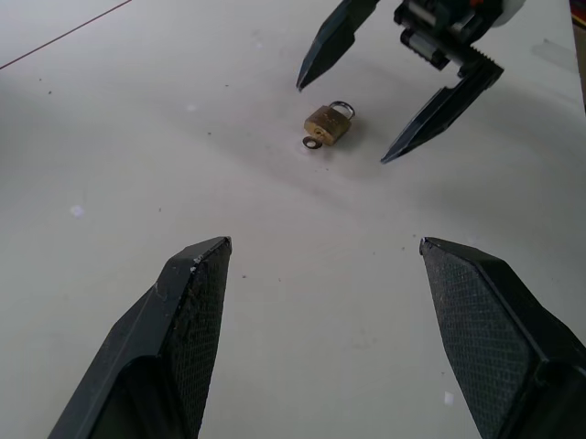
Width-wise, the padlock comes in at 1.0 inches.
